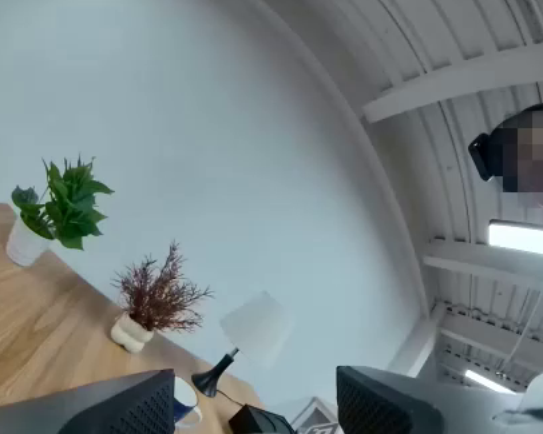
Checking: how far is the point at [82, 180] from the point at [417, 349] in m? Answer: Roughly 3.216 m.
Checking: how far is the point at [151, 233] from the point at [411, 196] in m? Answer: Roughly 2.285 m.
Checking: how far is the point at [396, 318] from the point at [130, 231] in m? Answer: Roughly 2.616 m.
Camera-to-point at [151, 233] range in m? Answer: Roughly 0.931 m.
From where the camera sits, does the point at [417, 349] lie nearer than the point at [82, 180]? Reply YES or NO. Answer: NO.
